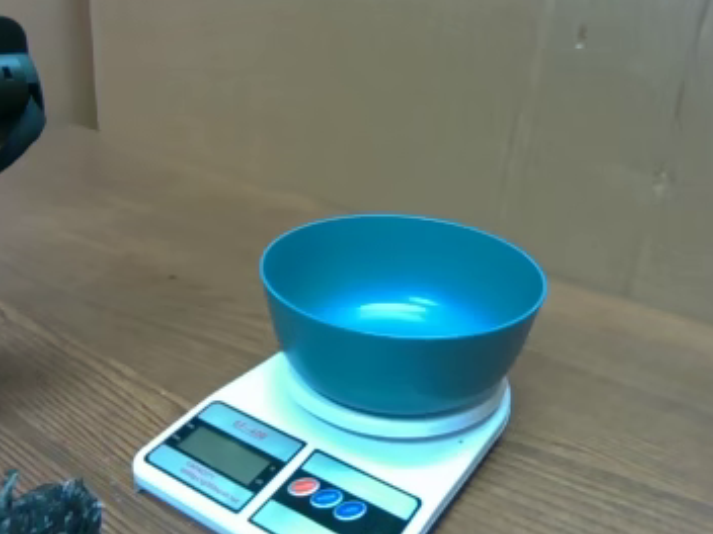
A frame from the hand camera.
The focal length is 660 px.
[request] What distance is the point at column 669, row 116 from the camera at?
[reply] approx. 21.6 in
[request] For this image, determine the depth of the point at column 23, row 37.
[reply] approx. 14.0 in
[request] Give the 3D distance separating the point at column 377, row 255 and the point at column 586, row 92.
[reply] approx. 10.9 in
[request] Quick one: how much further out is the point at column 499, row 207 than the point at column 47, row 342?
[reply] approx. 7.3 in
